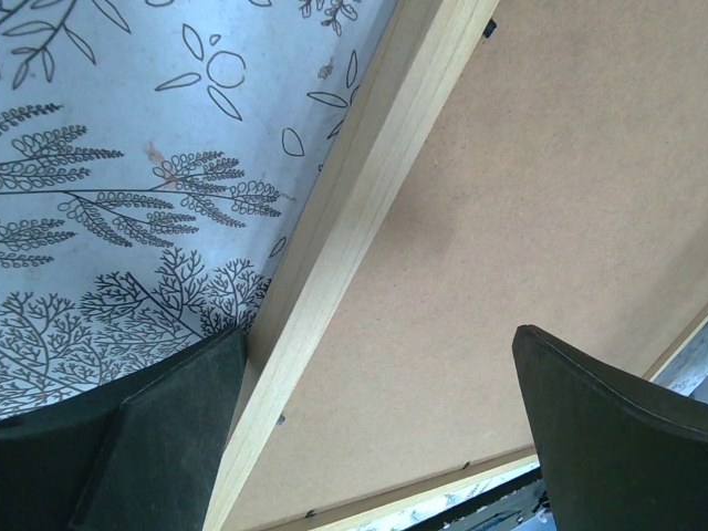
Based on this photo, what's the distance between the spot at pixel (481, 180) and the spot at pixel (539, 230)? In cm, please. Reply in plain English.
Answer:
Around 5.0 cm, point to point.
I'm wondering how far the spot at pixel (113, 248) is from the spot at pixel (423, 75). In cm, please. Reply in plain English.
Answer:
Looks like 8.4 cm.
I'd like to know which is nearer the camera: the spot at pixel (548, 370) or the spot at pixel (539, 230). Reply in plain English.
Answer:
The spot at pixel (548, 370), it seems.
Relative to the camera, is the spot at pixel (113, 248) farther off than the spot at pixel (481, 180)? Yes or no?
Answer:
no
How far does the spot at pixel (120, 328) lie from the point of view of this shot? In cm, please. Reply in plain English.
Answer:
Estimated at 13.1 cm.
